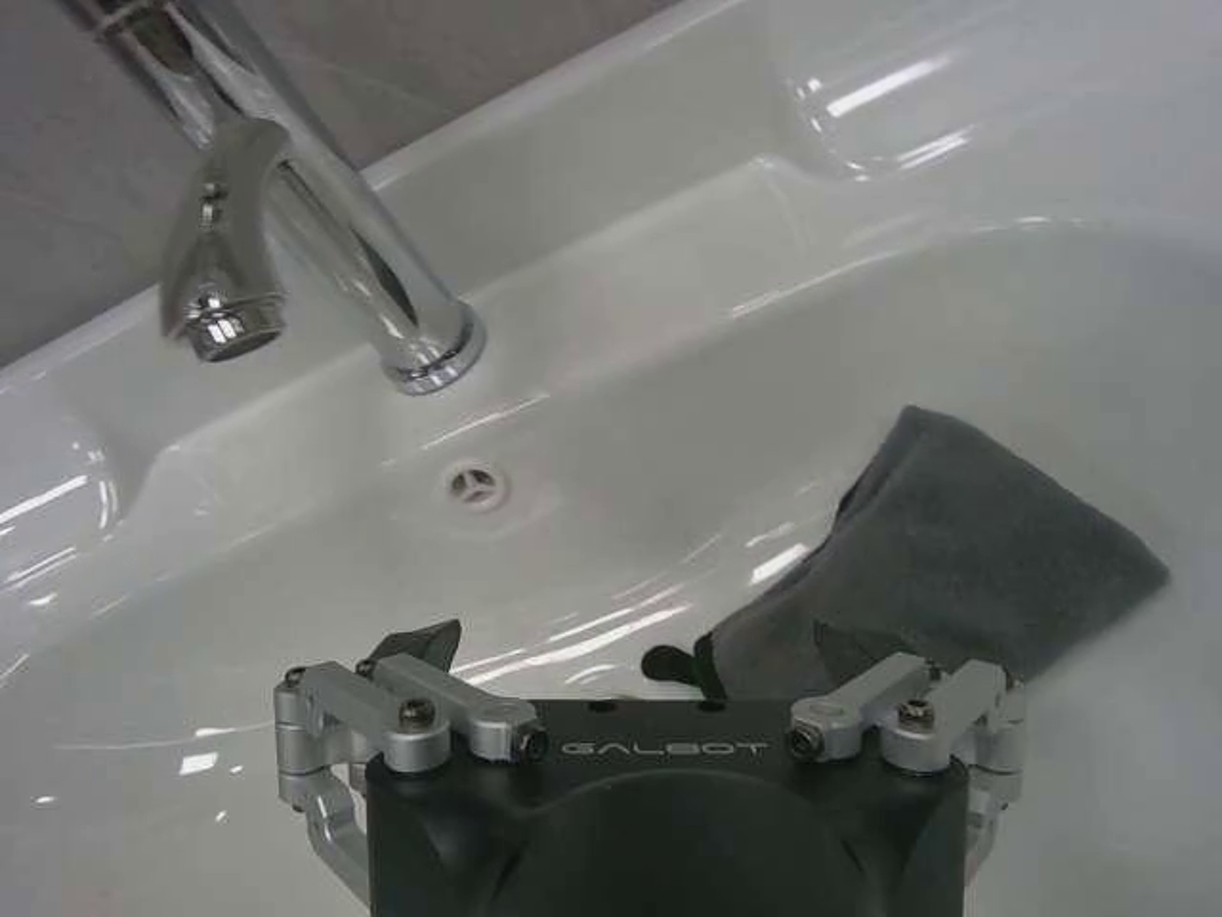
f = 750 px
Prompt: Could you tell me the width of the drain at pixel (478,486)? Give it in inches.
Response: 1.1

Prompt: Estimate the real-world distance between the drain at pixel (478,486) and the tap at pixel (273,172). Give it in inches.
Response: 5.7

Prompt: Which has the larger distance to the camera, the drain at pixel (478,486) or the tap at pixel (273,172)?
Response: drain

